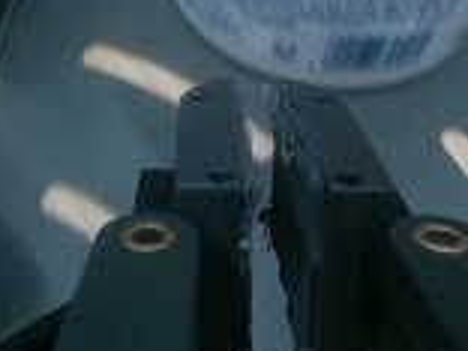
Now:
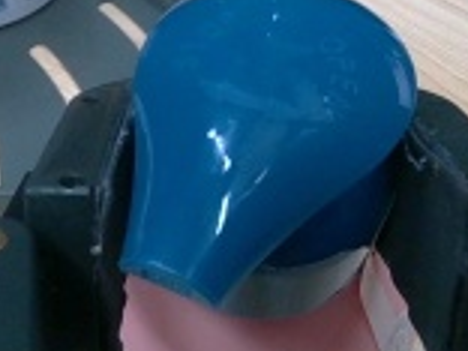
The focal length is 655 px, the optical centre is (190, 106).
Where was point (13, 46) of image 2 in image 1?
[405, 125]
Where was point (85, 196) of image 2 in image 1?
on the gripper
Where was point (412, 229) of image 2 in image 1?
on the gripper
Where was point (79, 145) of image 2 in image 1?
on the gripper
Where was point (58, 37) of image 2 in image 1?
out of view
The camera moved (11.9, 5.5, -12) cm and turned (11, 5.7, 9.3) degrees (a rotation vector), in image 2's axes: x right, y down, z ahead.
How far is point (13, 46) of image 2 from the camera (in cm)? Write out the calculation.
In image 1: (405, 125)
Lens distortion: small
Corrected for the turn = (405, 125) rotated by (-11, -5.7, -9.3) degrees = (349, 220)
Parallax in x = 349 − 13 = 336 px
Pixels from centre = 349 − 190 = 159 px
Depth = (focal length × move right − pixels from centre × move ahead) ÷ parallax = (655 × 11.9 − 159 × (-12)) ÷ 336 = (7794.5 − (-1908)) ÷ 336 = 9702.5 ÷ 336 = 28.9 cm
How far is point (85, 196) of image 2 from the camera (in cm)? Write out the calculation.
In image 1: it moves with the camera, so can't triangulate
Estimated depth ≈ 7.3 cm
